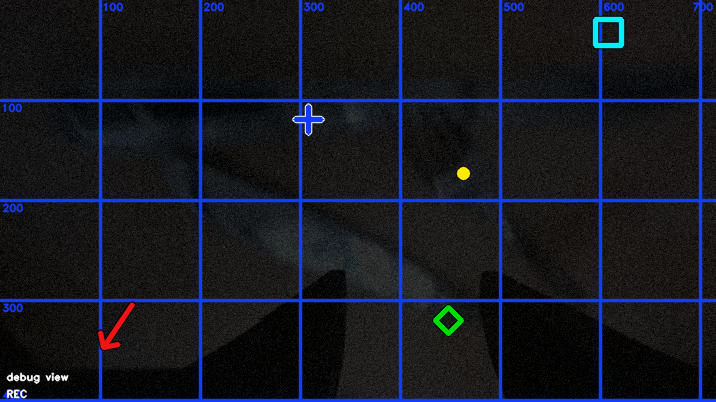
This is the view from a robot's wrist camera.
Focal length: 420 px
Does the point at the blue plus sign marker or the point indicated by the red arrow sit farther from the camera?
Farther: the point indicated by the red arrow
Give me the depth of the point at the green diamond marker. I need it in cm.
Depth: 20 centimeters.
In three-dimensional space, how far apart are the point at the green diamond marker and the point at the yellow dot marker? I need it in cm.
It's about 8 centimeters.
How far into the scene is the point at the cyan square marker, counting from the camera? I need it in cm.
13 centimeters or so.
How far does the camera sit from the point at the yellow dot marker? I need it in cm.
Estimated at 15 centimeters.
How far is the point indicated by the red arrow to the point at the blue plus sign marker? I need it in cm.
I get 11 centimeters.
